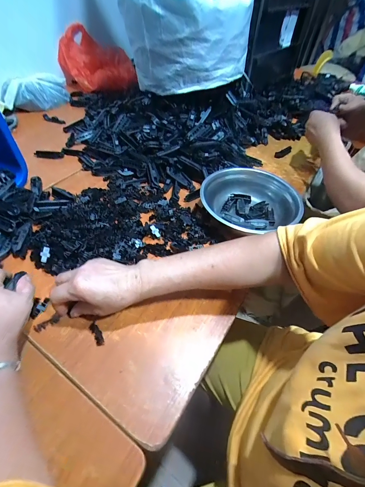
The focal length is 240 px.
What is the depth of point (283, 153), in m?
0.72
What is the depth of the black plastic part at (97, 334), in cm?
35.3
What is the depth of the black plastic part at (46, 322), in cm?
36.4
